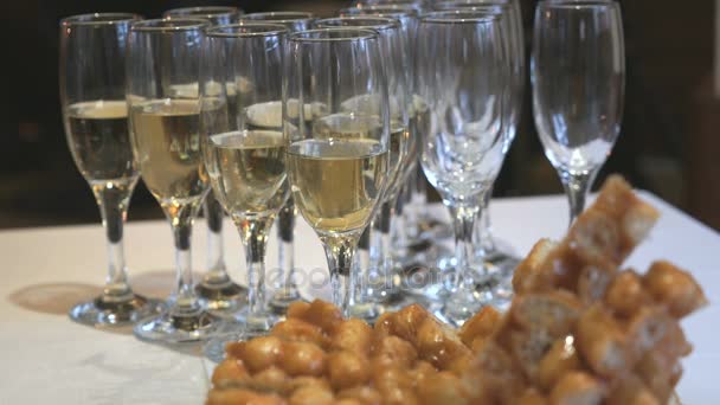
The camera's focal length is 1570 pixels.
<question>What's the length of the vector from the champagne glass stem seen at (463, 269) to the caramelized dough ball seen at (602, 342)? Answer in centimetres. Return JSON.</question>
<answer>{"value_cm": 34.3}</answer>
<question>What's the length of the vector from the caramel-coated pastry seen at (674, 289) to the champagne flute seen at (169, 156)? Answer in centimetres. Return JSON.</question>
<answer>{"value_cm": 37.2}</answer>
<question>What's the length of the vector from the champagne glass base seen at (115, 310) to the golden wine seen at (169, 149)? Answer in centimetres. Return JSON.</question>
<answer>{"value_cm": 13.4}</answer>
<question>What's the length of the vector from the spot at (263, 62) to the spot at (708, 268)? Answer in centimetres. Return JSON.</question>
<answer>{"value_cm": 36.8}</answer>
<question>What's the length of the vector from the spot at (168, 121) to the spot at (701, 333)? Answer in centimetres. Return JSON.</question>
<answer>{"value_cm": 34.9}</answer>
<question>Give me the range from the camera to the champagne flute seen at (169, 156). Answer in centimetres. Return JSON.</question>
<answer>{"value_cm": 96.0}</answer>
